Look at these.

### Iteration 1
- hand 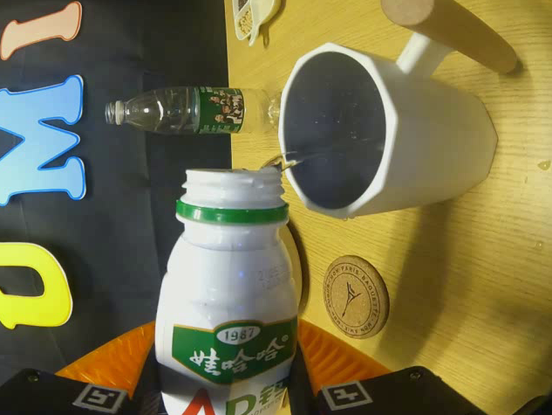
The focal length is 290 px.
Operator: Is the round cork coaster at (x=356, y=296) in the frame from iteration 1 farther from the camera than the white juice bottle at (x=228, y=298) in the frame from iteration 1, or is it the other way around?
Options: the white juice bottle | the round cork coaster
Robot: the round cork coaster
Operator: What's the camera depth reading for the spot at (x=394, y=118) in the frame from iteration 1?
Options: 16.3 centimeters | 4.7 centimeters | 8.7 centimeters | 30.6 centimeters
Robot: 8.7 centimeters

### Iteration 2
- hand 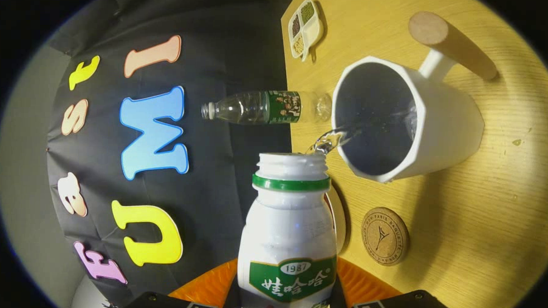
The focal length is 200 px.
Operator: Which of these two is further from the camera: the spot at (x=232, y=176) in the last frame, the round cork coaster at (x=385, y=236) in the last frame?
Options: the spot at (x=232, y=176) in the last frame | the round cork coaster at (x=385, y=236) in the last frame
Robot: the spot at (x=232, y=176) in the last frame
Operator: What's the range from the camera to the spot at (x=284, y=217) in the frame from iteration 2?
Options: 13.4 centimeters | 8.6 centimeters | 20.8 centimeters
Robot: 8.6 centimeters

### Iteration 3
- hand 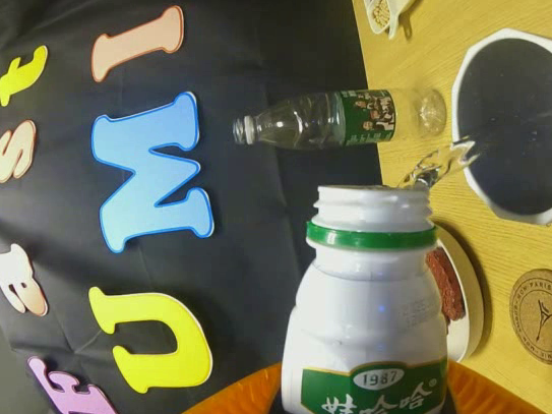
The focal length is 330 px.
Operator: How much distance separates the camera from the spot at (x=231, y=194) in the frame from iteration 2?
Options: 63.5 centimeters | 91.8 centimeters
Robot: 63.5 centimeters

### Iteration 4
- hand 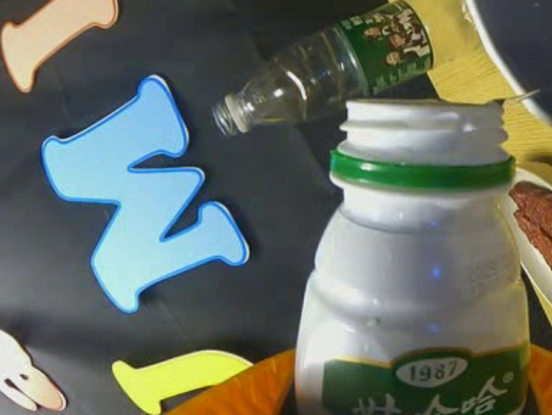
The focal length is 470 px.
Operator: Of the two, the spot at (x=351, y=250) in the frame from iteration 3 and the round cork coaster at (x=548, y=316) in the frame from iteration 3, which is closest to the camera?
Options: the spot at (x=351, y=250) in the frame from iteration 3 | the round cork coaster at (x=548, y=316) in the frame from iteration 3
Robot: the spot at (x=351, y=250) in the frame from iteration 3
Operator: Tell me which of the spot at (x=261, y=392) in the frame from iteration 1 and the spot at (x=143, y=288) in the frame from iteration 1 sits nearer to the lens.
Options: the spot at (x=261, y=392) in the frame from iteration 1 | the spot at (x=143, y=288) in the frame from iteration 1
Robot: the spot at (x=261, y=392) in the frame from iteration 1
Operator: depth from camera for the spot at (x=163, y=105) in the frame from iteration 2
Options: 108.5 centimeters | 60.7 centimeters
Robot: 60.7 centimeters
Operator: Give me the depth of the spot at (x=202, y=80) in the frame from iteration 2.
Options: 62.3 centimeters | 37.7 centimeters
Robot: 62.3 centimeters
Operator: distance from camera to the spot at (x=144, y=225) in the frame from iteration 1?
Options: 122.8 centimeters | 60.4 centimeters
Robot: 60.4 centimeters
